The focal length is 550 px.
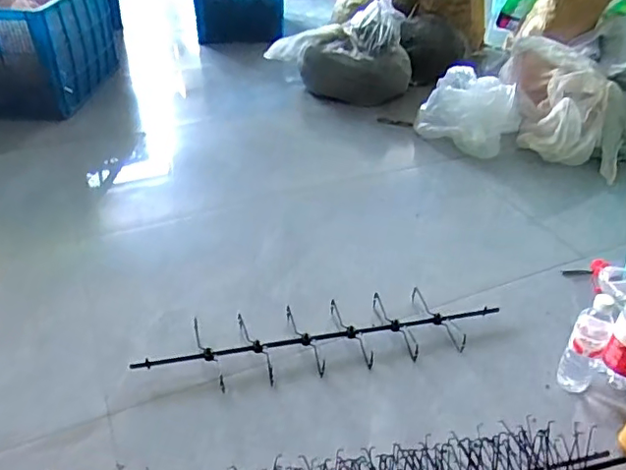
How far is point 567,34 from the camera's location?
1.90m

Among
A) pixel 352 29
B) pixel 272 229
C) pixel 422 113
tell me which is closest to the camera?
pixel 272 229

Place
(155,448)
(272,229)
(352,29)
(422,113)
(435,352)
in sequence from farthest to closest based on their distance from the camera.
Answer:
1. (352,29)
2. (422,113)
3. (272,229)
4. (435,352)
5. (155,448)

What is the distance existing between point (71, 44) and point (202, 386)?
1309 millimetres

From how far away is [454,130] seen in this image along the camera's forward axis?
1.51 m

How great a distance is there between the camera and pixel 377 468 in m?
0.77

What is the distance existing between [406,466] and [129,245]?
2.529ft

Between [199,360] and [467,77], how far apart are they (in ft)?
3.48

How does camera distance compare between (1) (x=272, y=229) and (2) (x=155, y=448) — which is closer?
(2) (x=155, y=448)

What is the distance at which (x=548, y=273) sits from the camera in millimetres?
1182

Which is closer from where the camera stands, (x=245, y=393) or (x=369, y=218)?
(x=245, y=393)

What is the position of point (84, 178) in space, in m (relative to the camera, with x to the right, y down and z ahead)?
(-0.771, -0.191, 1.905)

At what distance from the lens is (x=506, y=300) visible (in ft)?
3.69

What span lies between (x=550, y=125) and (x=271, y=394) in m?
1.12

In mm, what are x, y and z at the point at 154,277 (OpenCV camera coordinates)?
(-343, 93, 1221)

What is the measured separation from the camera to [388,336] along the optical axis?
1.02 m

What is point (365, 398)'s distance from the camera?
0.94 metres

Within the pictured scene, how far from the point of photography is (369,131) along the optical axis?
164.4cm

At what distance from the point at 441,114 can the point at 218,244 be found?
0.71 meters

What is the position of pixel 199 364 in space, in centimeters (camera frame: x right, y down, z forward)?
(-19.7, 22.6, 97.9)

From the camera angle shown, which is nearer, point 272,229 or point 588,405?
point 588,405

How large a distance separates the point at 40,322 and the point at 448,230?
3.127ft

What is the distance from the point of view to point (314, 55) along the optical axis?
1872mm
